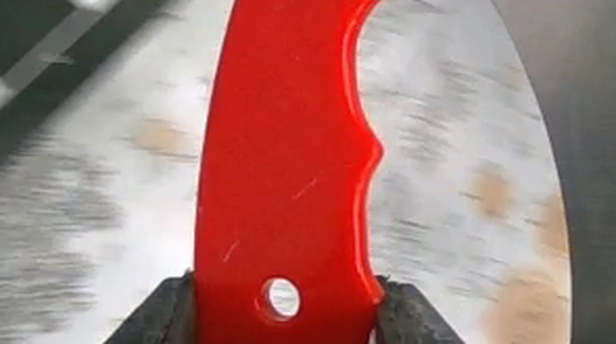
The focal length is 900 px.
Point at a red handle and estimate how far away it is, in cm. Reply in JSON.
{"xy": [291, 149], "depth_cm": 12.8}
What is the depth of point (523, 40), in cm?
14.9
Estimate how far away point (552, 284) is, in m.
0.359
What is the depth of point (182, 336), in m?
0.118
